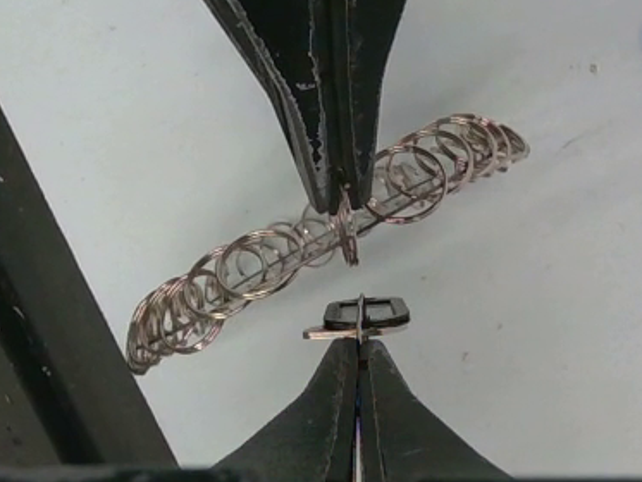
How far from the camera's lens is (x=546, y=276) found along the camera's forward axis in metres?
0.30

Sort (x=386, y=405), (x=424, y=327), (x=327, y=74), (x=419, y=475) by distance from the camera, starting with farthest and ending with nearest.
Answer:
(x=424, y=327) > (x=327, y=74) > (x=386, y=405) > (x=419, y=475)

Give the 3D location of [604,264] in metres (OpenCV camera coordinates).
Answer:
(0.131, 0.011, 0.302)

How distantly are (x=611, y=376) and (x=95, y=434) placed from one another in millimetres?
236

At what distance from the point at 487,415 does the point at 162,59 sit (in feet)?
0.70

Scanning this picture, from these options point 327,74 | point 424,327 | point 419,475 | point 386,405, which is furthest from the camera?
point 424,327

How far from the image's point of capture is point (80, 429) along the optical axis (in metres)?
0.30

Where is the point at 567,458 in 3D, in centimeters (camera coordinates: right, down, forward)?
(11.3, 10.0, 29.7)

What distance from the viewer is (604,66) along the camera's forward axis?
12.05 inches

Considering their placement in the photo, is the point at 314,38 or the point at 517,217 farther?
the point at 517,217

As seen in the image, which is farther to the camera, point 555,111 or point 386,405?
point 555,111

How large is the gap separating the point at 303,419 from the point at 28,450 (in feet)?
0.78

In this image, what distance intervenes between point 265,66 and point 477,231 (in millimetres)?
197

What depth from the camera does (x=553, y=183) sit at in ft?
0.99

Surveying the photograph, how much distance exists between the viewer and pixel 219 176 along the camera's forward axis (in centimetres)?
29.9

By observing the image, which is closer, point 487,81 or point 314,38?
point 314,38

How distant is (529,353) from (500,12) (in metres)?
0.16

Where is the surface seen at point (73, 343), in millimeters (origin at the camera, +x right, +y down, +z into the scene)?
(-109, 45, 301)

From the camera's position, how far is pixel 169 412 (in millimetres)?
296

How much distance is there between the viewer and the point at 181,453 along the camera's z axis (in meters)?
0.29

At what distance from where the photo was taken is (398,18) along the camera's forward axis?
118mm

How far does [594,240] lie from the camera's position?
11.89 inches

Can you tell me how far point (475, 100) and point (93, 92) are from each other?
168 millimetres
